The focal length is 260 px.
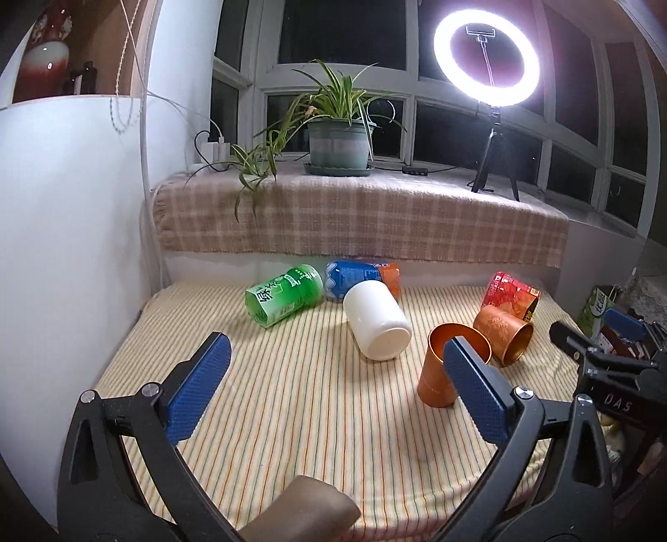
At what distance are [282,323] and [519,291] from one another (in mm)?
388

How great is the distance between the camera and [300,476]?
0.570 ft

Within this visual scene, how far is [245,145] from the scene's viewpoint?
3.224ft

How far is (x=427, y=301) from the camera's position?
0.446 m

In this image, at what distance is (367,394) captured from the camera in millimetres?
272

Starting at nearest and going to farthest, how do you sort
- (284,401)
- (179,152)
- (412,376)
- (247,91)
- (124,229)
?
(284,401)
(412,376)
(124,229)
(179,152)
(247,91)

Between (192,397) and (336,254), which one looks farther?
(336,254)

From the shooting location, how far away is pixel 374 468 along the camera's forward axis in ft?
0.609

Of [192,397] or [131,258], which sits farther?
[131,258]

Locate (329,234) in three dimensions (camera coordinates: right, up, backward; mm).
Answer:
(-8, 52, -443)

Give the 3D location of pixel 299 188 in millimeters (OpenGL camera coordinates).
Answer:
(-57, 127, -408)

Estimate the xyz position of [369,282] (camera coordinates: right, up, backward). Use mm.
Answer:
(50, -25, -359)

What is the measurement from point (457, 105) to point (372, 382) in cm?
123.1

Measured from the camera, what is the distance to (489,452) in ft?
0.599

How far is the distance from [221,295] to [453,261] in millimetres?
446

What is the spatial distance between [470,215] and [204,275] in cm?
53.4

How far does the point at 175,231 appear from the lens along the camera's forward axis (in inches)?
17.01

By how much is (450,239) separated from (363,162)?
0.772 feet

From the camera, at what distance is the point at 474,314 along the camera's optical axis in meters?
0.411

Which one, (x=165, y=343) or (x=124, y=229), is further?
(x=124, y=229)

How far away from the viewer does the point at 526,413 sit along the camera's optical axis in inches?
1.97

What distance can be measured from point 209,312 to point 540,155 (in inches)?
67.41

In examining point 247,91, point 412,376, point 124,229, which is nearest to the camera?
point 412,376
